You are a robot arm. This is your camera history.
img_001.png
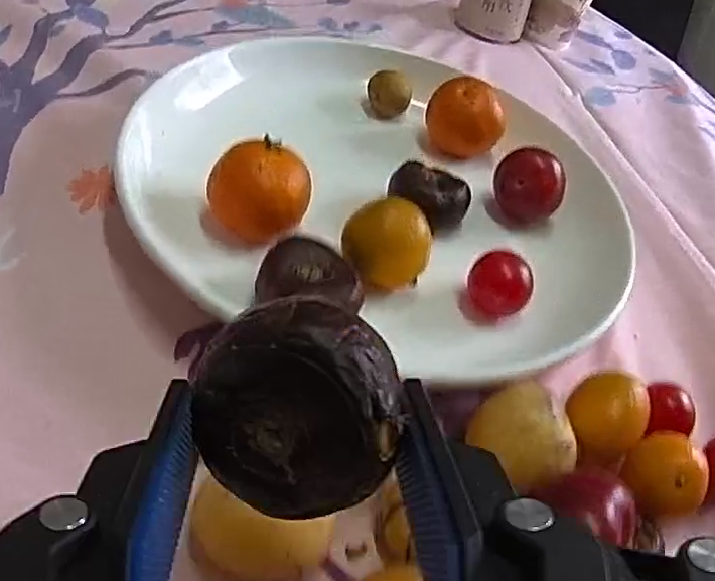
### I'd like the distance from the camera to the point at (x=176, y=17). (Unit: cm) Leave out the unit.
44.5

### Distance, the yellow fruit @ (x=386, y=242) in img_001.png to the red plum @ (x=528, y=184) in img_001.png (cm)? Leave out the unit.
10.0

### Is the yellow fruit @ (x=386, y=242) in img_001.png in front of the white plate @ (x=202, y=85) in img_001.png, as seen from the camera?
yes

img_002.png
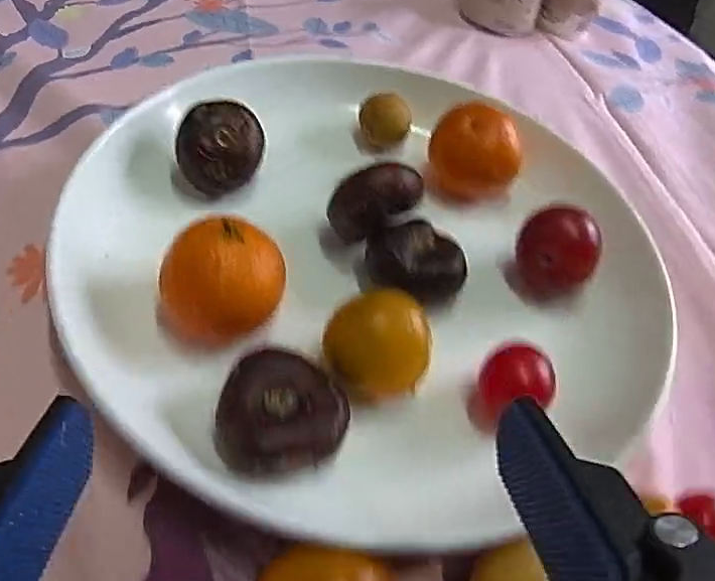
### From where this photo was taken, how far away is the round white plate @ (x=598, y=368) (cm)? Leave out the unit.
23.9

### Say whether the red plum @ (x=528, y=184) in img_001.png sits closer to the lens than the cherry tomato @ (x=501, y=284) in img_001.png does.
no

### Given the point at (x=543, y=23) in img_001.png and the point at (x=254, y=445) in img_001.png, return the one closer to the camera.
point at (x=254, y=445) in img_001.png

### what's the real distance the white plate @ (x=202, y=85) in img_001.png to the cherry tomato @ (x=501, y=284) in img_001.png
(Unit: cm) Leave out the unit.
19.2

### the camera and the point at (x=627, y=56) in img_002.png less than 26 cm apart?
no

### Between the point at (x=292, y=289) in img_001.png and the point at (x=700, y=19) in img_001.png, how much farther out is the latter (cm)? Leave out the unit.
124.9

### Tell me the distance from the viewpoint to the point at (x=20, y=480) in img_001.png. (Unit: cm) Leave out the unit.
17.7

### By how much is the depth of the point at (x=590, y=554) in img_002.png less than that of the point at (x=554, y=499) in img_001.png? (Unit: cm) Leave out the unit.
9.1

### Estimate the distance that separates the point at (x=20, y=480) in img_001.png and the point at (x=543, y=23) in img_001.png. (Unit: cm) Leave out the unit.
56.3

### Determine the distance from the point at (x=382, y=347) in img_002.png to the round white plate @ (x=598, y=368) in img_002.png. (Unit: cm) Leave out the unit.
9.9

